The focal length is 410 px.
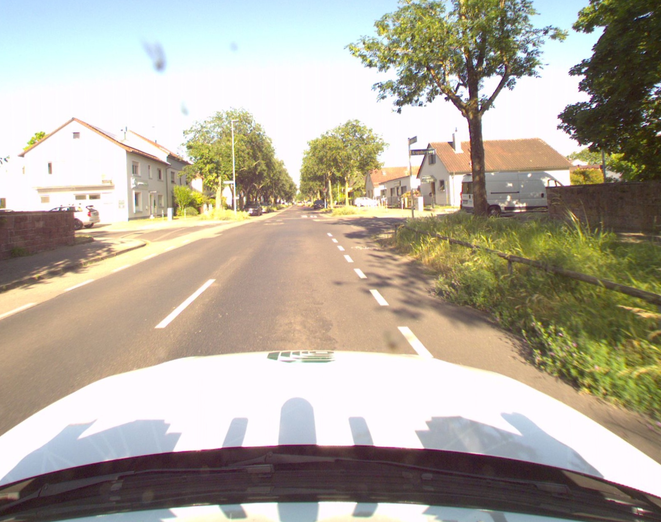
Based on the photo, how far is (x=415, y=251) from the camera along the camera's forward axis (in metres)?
10.6

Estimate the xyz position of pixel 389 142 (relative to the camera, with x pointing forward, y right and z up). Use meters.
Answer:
(35.64, 5.12, 10.30)

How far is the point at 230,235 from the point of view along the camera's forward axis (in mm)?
16718

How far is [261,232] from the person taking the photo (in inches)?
677

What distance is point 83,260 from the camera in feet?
36.4

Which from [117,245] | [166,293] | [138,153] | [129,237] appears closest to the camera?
[166,293]

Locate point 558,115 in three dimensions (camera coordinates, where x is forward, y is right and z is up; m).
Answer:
(12.62, 6.87, 4.39)

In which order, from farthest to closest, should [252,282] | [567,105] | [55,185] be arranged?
[55,185], [567,105], [252,282]

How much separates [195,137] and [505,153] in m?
31.2

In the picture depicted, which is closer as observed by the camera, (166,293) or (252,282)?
(166,293)

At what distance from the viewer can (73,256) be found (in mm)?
11958

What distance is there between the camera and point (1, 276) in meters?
8.82

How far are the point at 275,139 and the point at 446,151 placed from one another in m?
20.0

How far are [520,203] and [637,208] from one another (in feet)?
33.3

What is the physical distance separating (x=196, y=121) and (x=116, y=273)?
35.2 meters

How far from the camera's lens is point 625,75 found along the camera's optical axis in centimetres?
999

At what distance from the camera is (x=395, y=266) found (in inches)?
363

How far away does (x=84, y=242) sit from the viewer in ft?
50.9

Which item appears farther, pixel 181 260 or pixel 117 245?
pixel 117 245

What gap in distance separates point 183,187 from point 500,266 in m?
45.2

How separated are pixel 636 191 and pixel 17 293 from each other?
51.4ft

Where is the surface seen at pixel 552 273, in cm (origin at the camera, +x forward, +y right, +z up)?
(540, 270, -12)

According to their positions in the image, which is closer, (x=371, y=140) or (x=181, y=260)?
(x=181, y=260)
